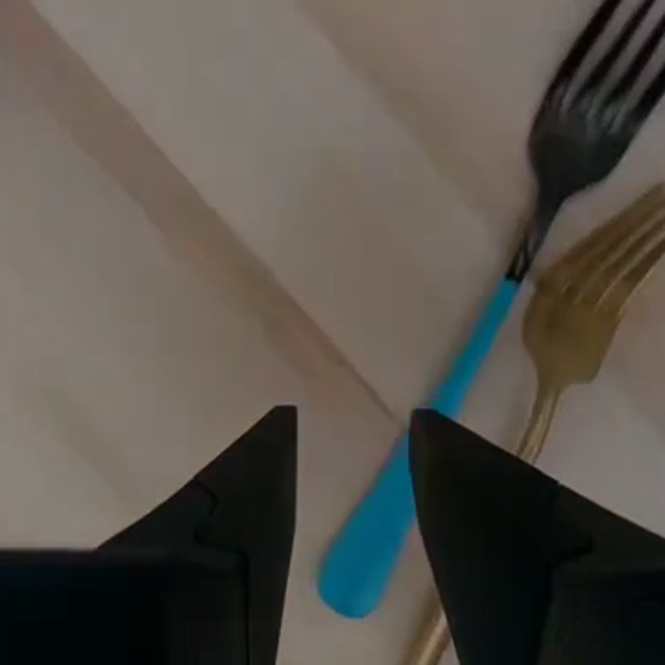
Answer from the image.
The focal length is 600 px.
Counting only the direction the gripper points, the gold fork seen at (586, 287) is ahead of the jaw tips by 4.4 cm.
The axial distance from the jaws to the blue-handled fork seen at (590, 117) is 5.2 cm.
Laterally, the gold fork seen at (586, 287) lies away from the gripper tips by 5.7 cm to the right.
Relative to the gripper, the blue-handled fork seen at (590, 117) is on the right.
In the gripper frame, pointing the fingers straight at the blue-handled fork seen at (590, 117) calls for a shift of 5.5 cm to the right and 5.6 cm up.
